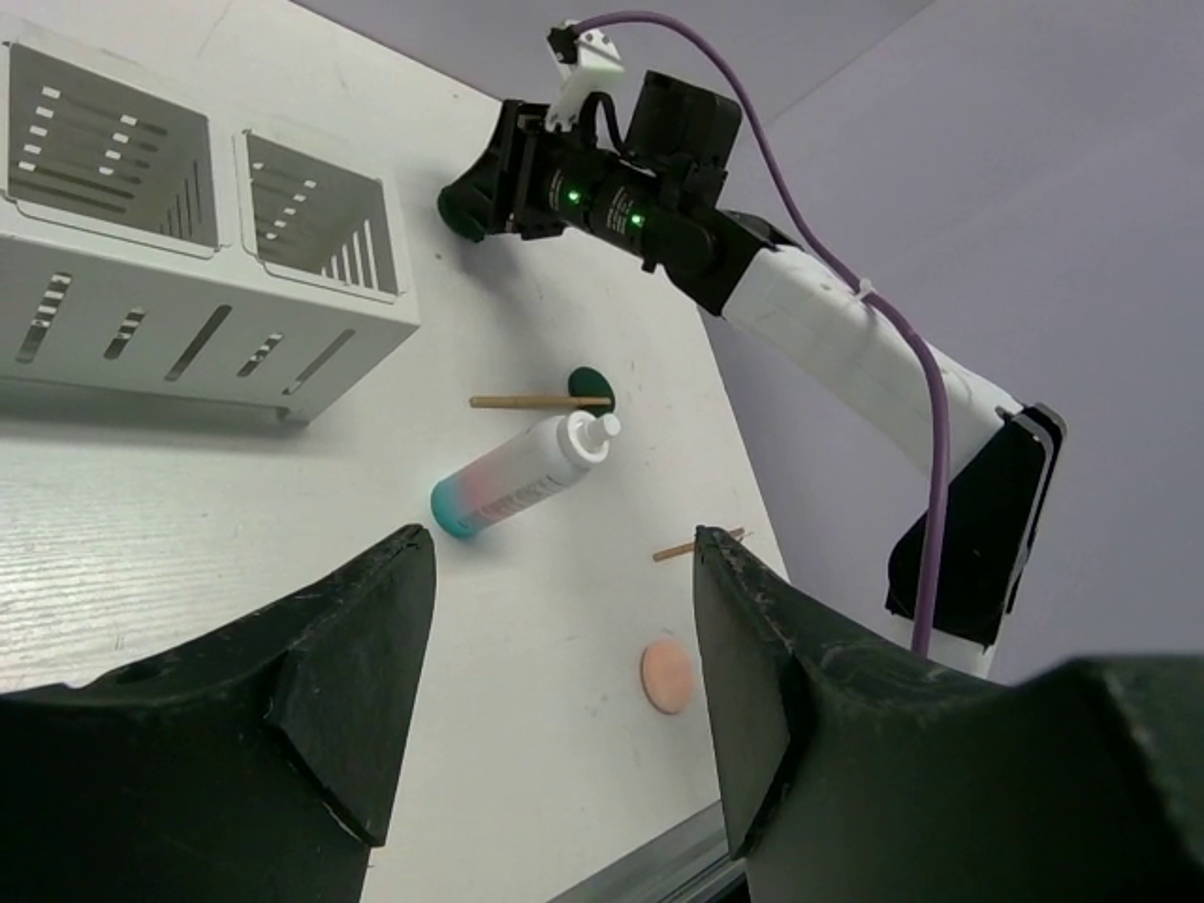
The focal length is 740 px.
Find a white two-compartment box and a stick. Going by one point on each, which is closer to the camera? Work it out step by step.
White two-compartment box: pixel (202, 249), depth ~ 31.3 cm
Stick: pixel (659, 555), depth ~ 67.0 cm
Compare the depths: 31.3 < 67.0
Closer to the camera: white two-compartment box
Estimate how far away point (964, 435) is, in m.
0.41
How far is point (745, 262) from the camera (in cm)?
46.9
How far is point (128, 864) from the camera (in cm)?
5.8
